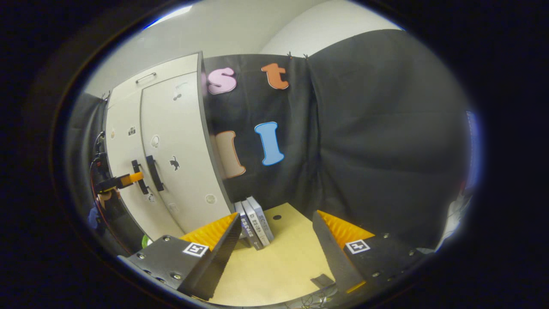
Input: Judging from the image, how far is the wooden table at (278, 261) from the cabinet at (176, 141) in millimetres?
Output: 698 mm.
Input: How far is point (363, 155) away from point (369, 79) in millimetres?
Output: 505 mm.
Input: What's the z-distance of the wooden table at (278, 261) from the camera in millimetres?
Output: 454 mm.
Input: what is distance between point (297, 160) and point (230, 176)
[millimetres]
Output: 452 mm.
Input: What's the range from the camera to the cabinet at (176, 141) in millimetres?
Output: 394 mm.
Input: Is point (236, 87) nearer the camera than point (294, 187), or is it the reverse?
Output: Point (236, 87).
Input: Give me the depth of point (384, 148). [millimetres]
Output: 544 mm.
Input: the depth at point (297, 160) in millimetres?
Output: 922 mm.
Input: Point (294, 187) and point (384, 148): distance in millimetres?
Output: 671 mm.
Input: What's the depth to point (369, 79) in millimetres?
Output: 517 mm.
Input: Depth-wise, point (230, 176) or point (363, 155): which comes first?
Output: Point (363, 155).
